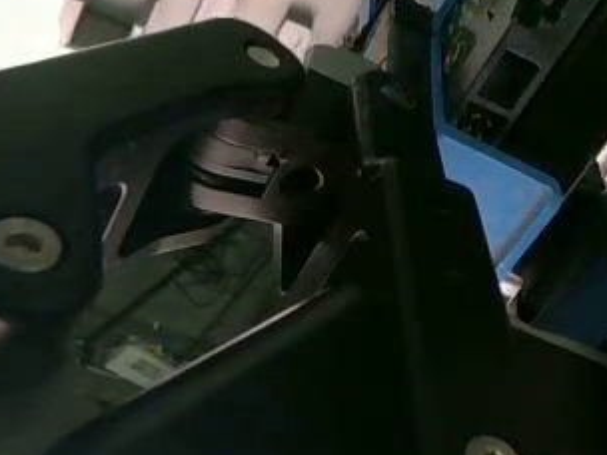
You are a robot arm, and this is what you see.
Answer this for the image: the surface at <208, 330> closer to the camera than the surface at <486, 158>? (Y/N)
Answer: N
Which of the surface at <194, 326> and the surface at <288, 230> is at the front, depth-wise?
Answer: the surface at <288, 230>
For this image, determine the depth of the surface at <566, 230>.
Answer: 5.2 inches
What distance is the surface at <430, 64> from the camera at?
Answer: 5.2 inches
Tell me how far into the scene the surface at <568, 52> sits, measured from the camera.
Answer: 4.7 inches
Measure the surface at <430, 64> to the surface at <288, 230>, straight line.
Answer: 1.6 inches
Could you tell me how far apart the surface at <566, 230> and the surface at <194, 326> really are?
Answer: 67.5 inches
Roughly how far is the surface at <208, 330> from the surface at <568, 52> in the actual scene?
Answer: 68.5 inches
